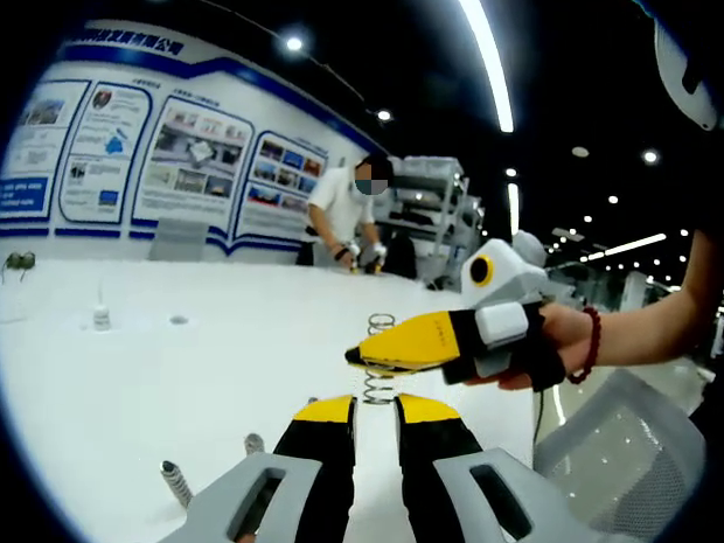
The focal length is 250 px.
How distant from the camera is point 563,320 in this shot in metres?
0.15

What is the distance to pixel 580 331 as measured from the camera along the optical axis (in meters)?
0.15

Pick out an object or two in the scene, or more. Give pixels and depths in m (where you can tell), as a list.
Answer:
- bare pin (253, 441): 0.140 m
- spring (377, 388)
- person (342, 208): 1.550 m

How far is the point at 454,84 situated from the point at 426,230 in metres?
1.76

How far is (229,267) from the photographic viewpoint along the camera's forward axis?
0.94 meters

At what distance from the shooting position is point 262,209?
7.541ft

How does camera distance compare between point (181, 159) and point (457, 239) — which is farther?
point (457, 239)

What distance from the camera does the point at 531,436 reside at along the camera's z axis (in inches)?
9.31

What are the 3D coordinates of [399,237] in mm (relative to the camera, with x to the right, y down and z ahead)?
(389, -350, 2512)

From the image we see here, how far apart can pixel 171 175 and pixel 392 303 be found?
1.96 meters

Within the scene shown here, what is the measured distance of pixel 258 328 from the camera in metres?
0.47

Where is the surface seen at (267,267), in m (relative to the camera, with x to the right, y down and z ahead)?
(-0.456, -0.019, 1.140)

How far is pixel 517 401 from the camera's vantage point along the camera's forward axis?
33.7cm

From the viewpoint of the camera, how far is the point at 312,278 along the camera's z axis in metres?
1.11

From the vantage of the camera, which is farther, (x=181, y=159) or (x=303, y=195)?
(x=303, y=195)

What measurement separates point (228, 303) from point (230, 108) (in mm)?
2073

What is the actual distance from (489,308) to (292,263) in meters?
2.83

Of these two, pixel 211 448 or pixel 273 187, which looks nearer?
pixel 211 448
